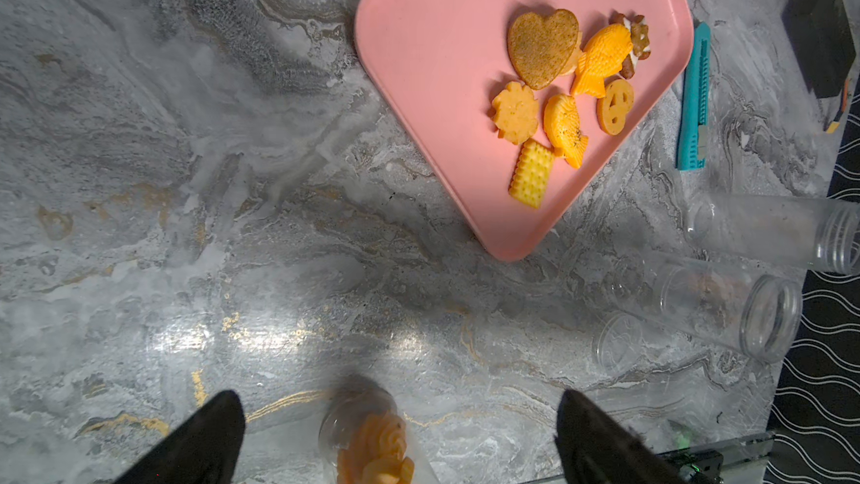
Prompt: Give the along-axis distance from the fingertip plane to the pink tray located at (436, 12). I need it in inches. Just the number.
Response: 8.1

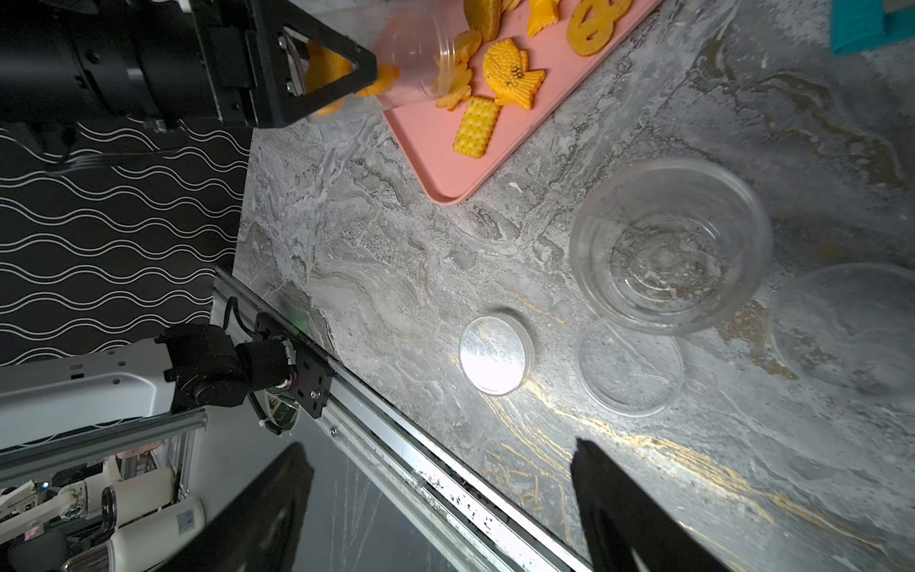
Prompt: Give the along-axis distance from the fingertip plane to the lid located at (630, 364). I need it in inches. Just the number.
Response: 4.5

